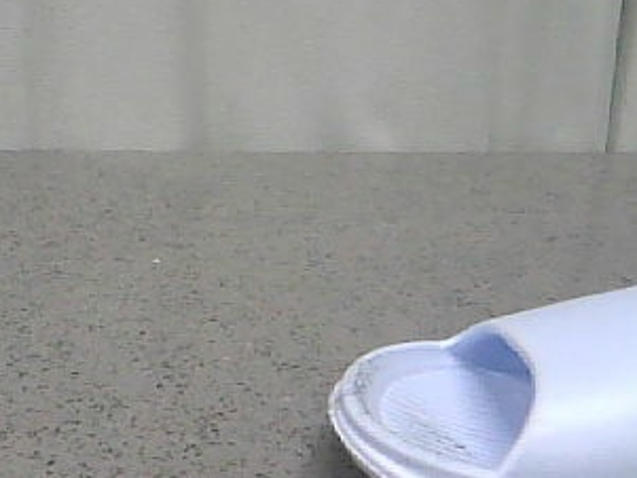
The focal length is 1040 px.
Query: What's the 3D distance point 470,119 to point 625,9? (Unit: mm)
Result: Point 470,119 and point 625,9 are 106 mm apart.
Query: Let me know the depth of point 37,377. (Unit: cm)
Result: From the viewpoint of this photo, point 37,377 is 34.5 cm away.
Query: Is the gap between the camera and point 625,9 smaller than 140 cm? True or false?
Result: True.
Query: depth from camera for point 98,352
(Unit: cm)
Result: From the lens, point 98,352 is about 36.7 cm away.
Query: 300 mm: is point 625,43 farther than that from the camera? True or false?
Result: True.
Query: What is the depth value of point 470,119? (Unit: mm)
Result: The depth of point 470,119 is 660 mm.
